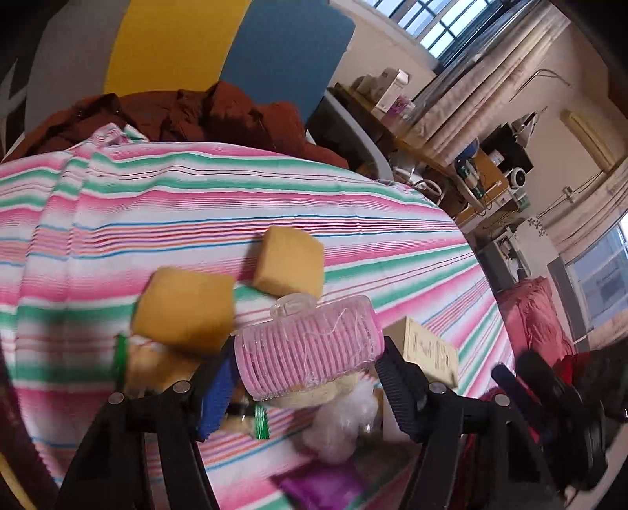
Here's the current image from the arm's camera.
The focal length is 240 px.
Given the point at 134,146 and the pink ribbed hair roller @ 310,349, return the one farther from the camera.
That would be the point at 134,146.
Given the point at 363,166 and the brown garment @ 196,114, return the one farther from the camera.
That would be the point at 363,166.
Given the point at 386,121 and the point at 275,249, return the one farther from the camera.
That would be the point at 386,121.
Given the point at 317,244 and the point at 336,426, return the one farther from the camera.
That would be the point at 317,244.
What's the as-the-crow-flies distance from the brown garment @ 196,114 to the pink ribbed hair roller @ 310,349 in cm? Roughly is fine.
That's roughly 57 cm.
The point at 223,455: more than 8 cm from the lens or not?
Yes
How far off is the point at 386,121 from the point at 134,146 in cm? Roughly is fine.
Best guess: 92 cm.
